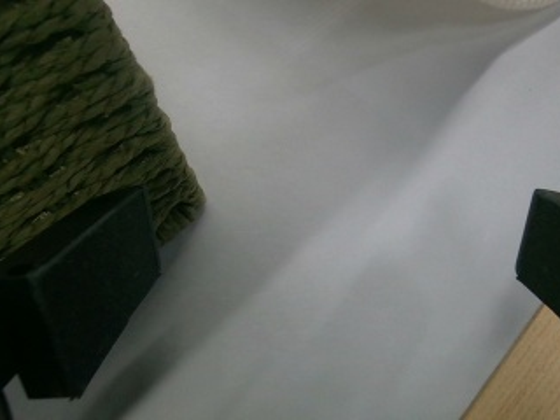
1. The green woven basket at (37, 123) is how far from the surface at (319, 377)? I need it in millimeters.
93 millimetres
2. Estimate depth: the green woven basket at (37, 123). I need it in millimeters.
77 millimetres
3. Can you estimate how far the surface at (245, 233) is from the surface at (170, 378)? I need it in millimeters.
49 millimetres
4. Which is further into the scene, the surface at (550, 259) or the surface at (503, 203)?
the surface at (503, 203)
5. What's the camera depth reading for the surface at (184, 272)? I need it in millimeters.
125 millimetres
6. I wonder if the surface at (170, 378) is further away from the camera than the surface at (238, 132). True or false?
false
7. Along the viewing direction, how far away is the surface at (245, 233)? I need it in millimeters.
130 millimetres
